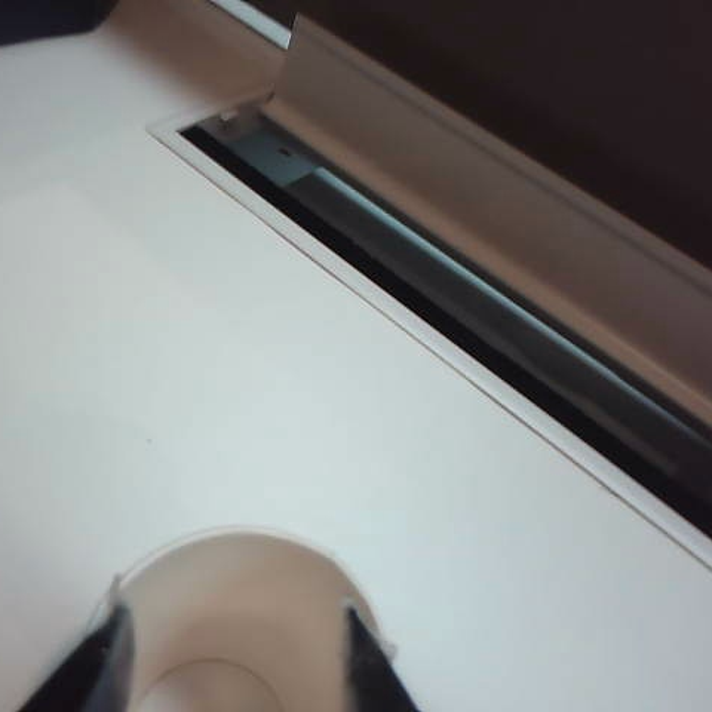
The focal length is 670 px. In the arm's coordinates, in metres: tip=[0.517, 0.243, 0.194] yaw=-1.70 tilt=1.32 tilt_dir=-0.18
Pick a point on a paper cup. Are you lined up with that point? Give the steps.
Paper cup: pixel (236, 625)
Going straight down, the gripper lands: below the picture
Gap right in the picture: about 0.013 m
Gap up in the picture: about 0.044 m
Picture right, in the arm's axes = (cos(yaw), sin(yaw)) = (cos(-1.70), sin(-1.70)) = (-0.129, -0.992)
Picture up, in the arm's axes = (-sin(yaw), cos(yaw)) = (0.992, -0.129)
Move = gap right * picture right + gap up * picture up = 0.013 * (-0.129, -0.992) + 0.044 * (0.992, -0.129) = (0.042, -0.019) m
Goal = tip + move = (0.517, 0.243) + (0.042, -0.019) = (0.559, 0.224) m
Distance to move = sqrt(0.042^2 + (-0.019)^2) = 0.046 m
Lined up (within 0.02 m)? 0.046 >= 0.02, so no
